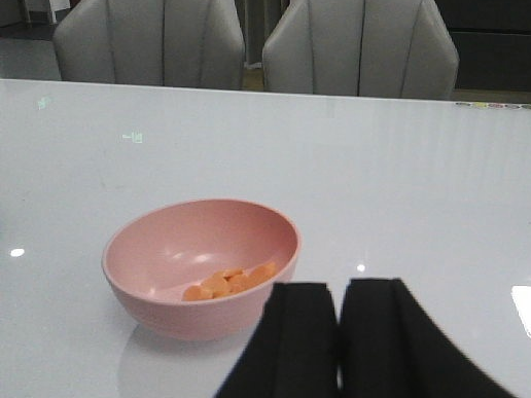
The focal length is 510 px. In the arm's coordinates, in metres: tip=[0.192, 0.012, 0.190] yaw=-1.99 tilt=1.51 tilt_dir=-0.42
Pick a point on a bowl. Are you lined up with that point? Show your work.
Bowl: pixel (175, 246)
Where the gripper would land if lowered vertically: below the picture
Gap right in the picture ≈ -0.120 m
Gap up in the picture ≈ 0.232 m
Picture right, in the arm's axes = (cos(yaw), sin(yaw)) = (cos(-1.99), sin(-1.99)) = (-0.407, -0.913)
Picture up, in the arm's axes = (-sin(yaw), cos(yaw)) = (0.913, -0.407)
Move = gap right × picture right + gap up × picture up = -0.120 × (-0.407, -0.913) + 0.232 × (0.913, -0.407) = (0.261, 0.015) m
Goal = tip + move = (0.192, 0.012) + (0.261, 0.015) = (0.453, 0.027) m
Distance to move = √(0.261² + 0.015²) = 0.261 m
Lined up (within 0.02 m)? 0.261 ≥ 0.02, so no
